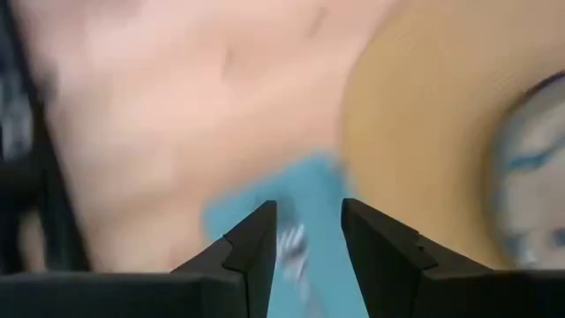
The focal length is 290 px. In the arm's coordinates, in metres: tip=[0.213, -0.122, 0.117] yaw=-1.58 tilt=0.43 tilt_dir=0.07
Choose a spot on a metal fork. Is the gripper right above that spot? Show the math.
Metal fork: at (291, 252)
Spot straight below the gripper: (302, 196)
Error right in the image ≈ -0.010 m
Error up in the image ≈ -0.047 m
Image right, in the arm's axes = (cos(yaw), sin(yaw)) = (cos(-1.58), sin(-1.58)) = (-0.009, -1.000)
Image up, in the arm's axes = (-sin(yaw), cos(yaw)) = (1.000, -0.009)
Move = error right · image right + error up · image up = -0.010 · (-0.009, -1.000) + (-0.047) · (1.000, -0.009) = (-0.047, 0.010) m
Target = tip + move = (0.213, -0.122) + (-0.047, 0.010) = (0.166, -0.112) m
Distance to move = √((-0.047)² + 0.010²) = 0.048 m
Lined up (within 0.02 m)? 0.048 ≥ 0.02, so no
